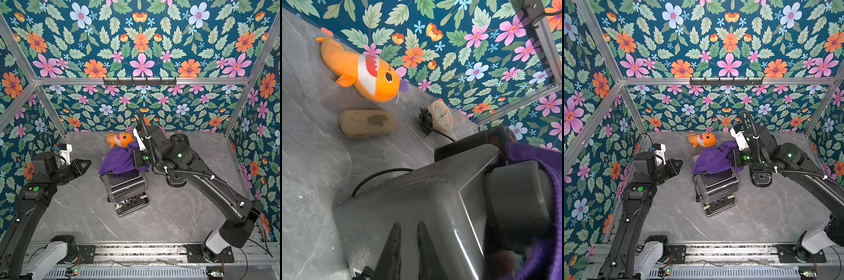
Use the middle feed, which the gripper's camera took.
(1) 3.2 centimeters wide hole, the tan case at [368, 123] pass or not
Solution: No
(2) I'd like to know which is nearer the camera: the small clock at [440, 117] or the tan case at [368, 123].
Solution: The tan case
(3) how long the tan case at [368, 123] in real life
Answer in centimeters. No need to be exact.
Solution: ~15 centimeters
